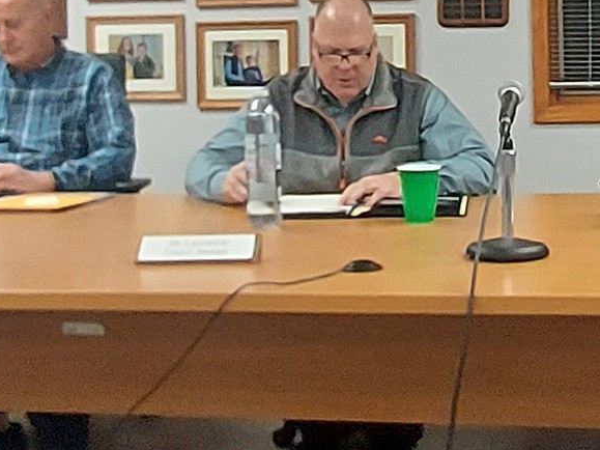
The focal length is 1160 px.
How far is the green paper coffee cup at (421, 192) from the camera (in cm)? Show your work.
Opposite edges: (419, 162), (419, 224)
True span across the line of sight ~ 10.6 cm
Apparent span = 224 - 162 = 62 px
Distance = focal length * true span / apparent span = 1160 * 10.6 / 62 = 198.3 cm
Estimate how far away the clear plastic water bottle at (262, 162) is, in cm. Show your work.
Opposite edges: (260, 96), (263, 228)
True span across the line of sight ~ 23.9 cm
Apparent span = sqrt((263 - 260)**2 + (228 - 96)**2) = 132 px
Distance = focal length * true span / apparent span = 1160 * 23.9 / 132 = 210.0 cm
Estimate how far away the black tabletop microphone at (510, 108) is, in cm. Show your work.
Opposite edges: (509, 81), (510, 133)
True span across the line of sight ~ 7.5 cm
Apparent span = sqrt((510 - 509)**2 + (133 - 81)**2) = 52 px
Distance = focal length * true span / apparent span = 1160 * 7.5 / 52 = 167.3 cm
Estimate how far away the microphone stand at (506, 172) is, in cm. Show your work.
Opposite edges: (502, 148), (541, 260)
True span across the line of sight ~ 16.5 cm
Apparent span = sqrt((541 - 502)**2 + (260 - 148)**2) = 119 px
Distance = focal length * true span / apparent span = 1160 * 16.5 / 119 = 160.8 cm
